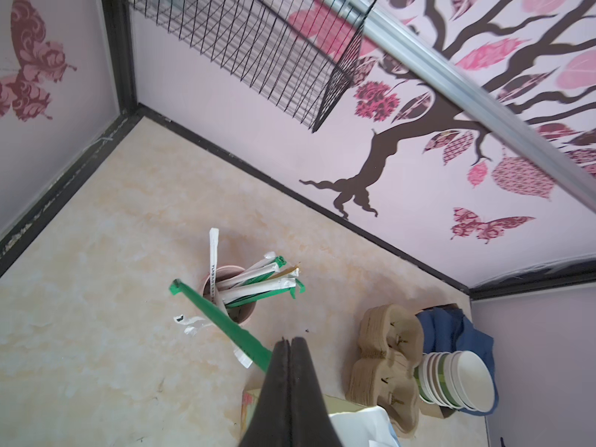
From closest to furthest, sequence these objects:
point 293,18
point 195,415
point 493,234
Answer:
point 293,18 < point 195,415 < point 493,234

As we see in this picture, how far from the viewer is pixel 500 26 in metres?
0.351

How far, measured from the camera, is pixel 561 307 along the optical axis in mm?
727

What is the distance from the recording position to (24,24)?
30.4cm

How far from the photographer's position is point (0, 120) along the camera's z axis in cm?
33.3

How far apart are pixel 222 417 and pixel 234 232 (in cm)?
32.5

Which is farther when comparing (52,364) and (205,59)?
(205,59)

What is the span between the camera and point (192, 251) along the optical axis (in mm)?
518

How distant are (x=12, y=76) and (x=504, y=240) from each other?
108.2cm

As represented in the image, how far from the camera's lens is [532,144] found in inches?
17.27

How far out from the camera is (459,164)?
0.558 m

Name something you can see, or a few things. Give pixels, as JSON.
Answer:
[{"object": "thin green stick", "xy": [221, 314]}]

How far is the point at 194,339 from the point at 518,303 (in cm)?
94.6

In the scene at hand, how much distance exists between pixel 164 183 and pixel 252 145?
0.228 m

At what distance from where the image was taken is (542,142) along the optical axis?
1.461ft

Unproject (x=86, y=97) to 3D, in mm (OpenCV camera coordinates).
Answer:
(-418, -233, 464)

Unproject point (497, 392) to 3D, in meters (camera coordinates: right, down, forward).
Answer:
(0.526, 0.416, 0.703)

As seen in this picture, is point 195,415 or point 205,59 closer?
point 195,415
